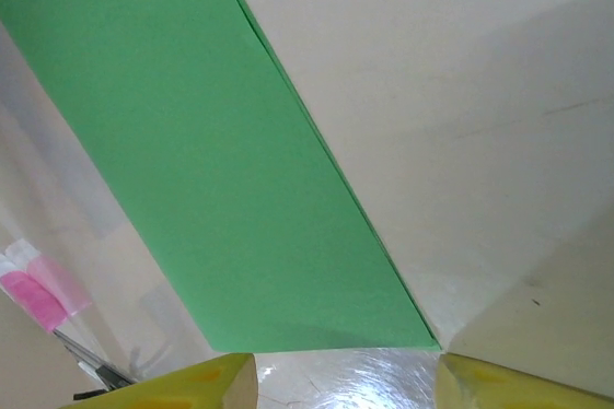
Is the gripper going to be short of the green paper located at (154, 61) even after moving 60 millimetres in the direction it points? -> Nope
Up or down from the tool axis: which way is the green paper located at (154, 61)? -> Up
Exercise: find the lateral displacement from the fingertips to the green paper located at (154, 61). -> 44 millimetres to the left
